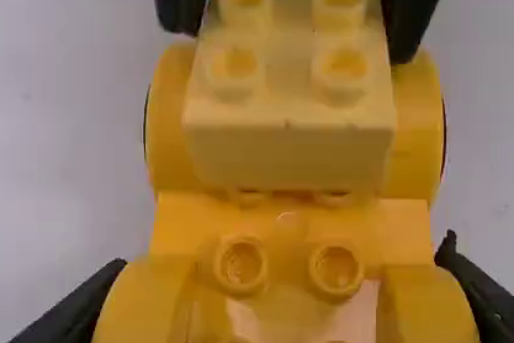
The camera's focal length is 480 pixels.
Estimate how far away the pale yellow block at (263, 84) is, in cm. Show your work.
Actual size ≈ 3.1 cm
Edges: (188, 83), (392, 87)
Size in pixels = √((392 - 188)² + (87 - 83)²) = 204 px
Depth = focal length · actual size / size in pixels = 480 · 3.1 / 204 = 7.3 cm
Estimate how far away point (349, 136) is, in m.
0.071
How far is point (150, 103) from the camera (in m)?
0.087
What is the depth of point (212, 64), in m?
0.075
